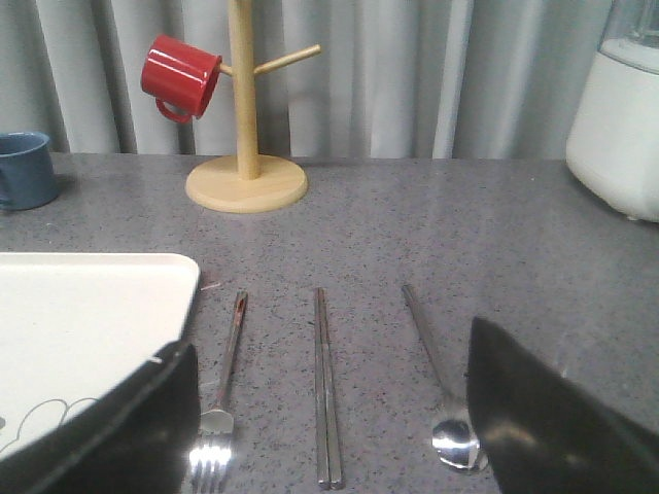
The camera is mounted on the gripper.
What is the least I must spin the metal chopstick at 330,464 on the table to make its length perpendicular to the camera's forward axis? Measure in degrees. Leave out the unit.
87
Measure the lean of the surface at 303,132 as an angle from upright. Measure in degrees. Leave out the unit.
1
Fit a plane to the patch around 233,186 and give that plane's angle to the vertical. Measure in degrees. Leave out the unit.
90
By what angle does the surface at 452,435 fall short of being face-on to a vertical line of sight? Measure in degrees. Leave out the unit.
0
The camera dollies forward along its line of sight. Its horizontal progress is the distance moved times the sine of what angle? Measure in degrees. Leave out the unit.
57
